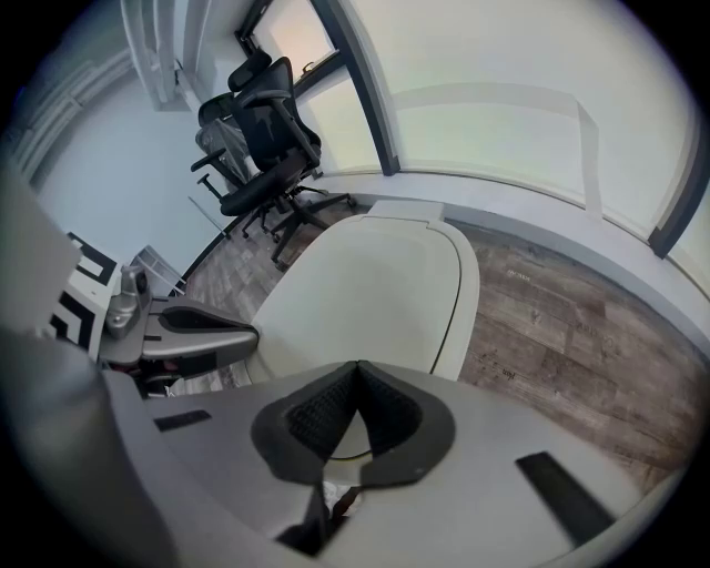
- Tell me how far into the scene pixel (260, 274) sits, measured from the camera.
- 103.5 cm from the camera.
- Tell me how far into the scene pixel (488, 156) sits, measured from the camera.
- 60.8 cm from the camera.
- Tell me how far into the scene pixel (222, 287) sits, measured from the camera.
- 116.1 cm from the camera.
